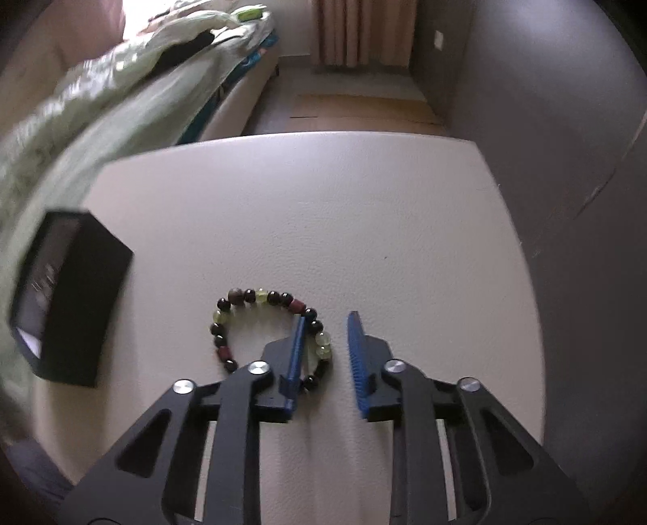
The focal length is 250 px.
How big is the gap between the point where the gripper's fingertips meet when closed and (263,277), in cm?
4.7

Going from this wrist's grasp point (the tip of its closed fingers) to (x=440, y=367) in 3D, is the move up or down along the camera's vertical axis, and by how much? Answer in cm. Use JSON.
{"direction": "down", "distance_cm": 2.2}

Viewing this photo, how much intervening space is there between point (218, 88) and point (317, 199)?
2.151 feet

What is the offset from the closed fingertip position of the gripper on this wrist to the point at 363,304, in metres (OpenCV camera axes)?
(0.020, -0.012, 0.004)

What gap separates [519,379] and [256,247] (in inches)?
7.26

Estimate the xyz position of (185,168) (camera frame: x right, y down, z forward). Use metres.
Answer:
(-0.129, -0.084, 0.194)

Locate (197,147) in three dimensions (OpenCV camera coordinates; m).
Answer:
(-0.127, -0.112, 0.208)

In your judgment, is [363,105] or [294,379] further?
[363,105]

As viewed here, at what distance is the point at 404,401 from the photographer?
0.060 m

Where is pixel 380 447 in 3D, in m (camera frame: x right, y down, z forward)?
(0.029, 0.095, 0.096)

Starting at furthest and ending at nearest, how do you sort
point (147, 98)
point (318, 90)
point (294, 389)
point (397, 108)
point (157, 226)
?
1. point (318, 90)
2. point (397, 108)
3. point (147, 98)
4. point (157, 226)
5. point (294, 389)

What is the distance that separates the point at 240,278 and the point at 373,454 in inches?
4.89

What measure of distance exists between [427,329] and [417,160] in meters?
0.134

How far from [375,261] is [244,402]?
10.7cm

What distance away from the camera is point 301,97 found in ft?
3.483

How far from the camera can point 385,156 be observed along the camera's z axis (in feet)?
0.607

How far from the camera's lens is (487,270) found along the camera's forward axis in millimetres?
136

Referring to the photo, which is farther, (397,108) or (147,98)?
(397,108)

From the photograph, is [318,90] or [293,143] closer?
[293,143]

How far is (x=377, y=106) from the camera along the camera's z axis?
1000 millimetres

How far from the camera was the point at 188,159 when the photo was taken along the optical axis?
20.0 cm

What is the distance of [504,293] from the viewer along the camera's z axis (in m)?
0.127

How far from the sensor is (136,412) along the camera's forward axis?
0.333 ft

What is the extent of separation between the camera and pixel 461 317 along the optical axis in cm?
12.4

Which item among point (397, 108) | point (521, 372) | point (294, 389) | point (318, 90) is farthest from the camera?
point (318, 90)

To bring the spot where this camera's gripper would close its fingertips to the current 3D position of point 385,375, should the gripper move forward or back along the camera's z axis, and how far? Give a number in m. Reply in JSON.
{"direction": "back", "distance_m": 0.054}

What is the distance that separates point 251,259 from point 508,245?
0.177 meters
